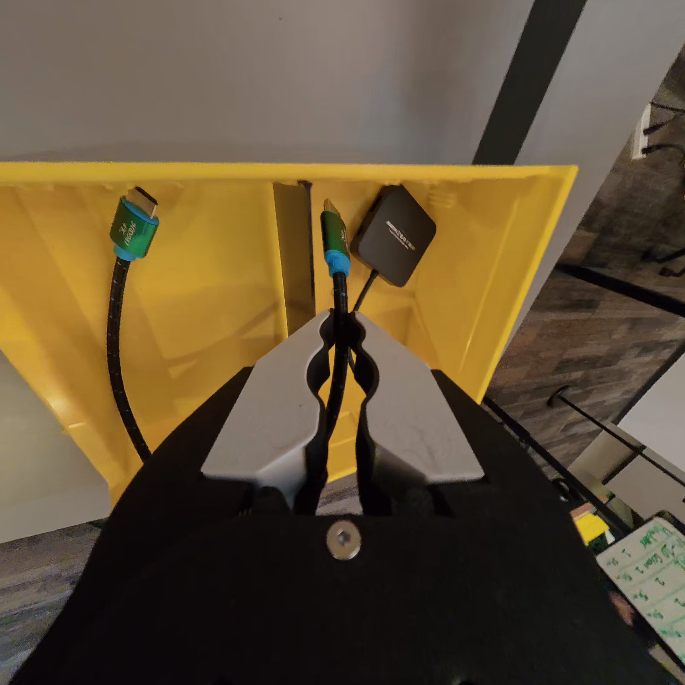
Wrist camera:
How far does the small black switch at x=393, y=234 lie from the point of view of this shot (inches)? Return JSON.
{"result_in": 8.8}

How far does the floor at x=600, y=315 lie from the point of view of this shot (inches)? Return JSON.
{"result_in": 78.1}

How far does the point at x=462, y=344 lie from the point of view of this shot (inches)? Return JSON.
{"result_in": 9.6}

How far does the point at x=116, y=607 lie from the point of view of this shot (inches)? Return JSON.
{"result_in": 1.6}

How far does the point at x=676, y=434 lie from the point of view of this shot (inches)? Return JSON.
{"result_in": 121.2}

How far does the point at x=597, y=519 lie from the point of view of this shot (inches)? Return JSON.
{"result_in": 68.3}

